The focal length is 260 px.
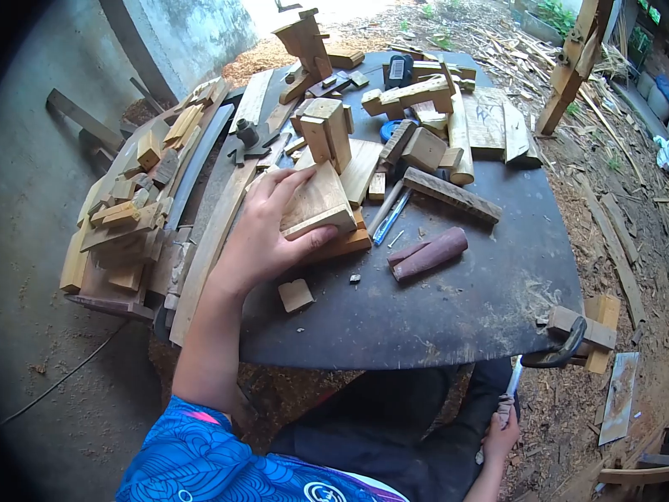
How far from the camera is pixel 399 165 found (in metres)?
0.382

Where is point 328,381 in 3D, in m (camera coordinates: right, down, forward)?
(-0.032, 0.515, 0.929)

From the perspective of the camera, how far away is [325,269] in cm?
34.4

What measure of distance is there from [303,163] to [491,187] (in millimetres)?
299

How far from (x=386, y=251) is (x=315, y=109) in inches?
7.94

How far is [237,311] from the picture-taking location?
282 mm

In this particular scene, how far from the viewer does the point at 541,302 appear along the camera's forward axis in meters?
0.258

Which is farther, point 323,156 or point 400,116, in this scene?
point 400,116

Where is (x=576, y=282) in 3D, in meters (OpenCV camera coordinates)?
(0.359, 0.045, 0.253)

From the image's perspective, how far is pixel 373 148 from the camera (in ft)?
1.225

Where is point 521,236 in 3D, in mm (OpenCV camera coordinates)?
(269, -23, 301)

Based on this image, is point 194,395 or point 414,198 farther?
point 414,198

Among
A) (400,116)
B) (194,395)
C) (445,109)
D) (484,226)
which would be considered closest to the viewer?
(194,395)

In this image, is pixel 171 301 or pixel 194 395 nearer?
pixel 194 395

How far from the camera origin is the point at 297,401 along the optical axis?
92.0cm

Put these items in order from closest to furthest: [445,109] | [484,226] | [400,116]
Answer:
[484,226]
[445,109]
[400,116]

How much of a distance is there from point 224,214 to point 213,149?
1.071 feet

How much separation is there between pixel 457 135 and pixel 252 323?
41.4 cm

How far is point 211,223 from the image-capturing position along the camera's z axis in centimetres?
40.4

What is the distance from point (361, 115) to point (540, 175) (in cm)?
35.9

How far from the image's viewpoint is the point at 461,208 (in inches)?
12.73

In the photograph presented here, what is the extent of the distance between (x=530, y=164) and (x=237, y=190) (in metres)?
0.519

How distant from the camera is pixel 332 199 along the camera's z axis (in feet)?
0.945
